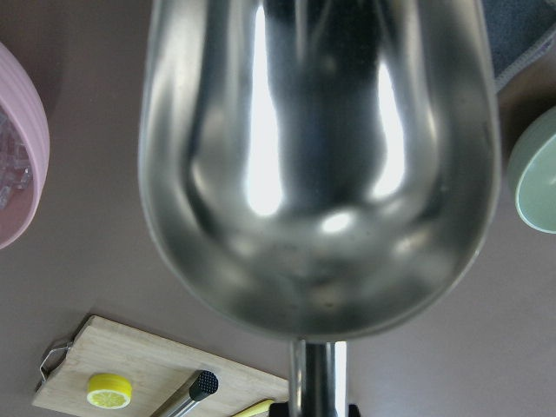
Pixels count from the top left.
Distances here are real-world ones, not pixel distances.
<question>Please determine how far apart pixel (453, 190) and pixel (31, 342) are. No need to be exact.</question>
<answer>roughly 58 centimetres</answer>
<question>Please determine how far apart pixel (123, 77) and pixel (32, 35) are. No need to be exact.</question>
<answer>roughly 7 centimetres</answer>
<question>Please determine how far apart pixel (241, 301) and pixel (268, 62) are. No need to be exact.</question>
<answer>roughly 8 centimetres</answer>
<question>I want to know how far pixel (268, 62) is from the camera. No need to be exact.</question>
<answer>roughly 13 centimetres</answer>
